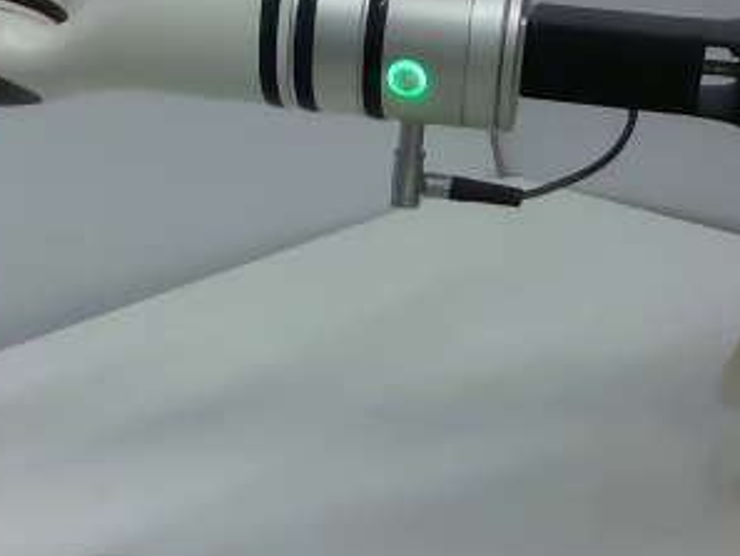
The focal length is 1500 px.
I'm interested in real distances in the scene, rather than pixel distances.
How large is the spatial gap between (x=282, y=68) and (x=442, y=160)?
0.564 metres

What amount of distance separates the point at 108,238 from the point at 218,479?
31.8 cm

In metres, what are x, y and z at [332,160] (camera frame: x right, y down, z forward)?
(-0.025, -0.078, 1.002)

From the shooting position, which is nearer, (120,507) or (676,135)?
(120,507)

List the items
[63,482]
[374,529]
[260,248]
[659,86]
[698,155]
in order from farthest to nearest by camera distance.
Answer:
[260,248], [698,155], [63,482], [374,529], [659,86]

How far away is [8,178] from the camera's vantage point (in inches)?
36.33

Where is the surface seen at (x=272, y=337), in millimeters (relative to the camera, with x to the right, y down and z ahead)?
(-54, 33, 838)

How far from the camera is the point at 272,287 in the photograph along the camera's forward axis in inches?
36.41

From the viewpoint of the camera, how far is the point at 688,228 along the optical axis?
85.7cm

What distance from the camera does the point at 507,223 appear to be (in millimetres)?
943

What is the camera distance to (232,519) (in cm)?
63.8

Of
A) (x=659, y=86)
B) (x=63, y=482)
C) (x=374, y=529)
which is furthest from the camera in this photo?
(x=63, y=482)

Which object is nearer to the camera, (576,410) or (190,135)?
(576,410)

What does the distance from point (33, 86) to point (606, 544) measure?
261 millimetres

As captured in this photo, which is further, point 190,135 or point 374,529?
point 190,135

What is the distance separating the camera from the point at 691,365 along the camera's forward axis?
0.686 meters

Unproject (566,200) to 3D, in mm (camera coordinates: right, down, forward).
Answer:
(125, -49, 960)

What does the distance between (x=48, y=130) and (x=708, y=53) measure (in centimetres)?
55.2

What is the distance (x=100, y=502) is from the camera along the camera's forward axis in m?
0.682

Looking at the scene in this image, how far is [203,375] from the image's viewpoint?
807 millimetres

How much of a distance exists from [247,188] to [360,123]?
88mm

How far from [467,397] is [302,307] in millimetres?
198

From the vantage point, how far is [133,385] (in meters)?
0.817
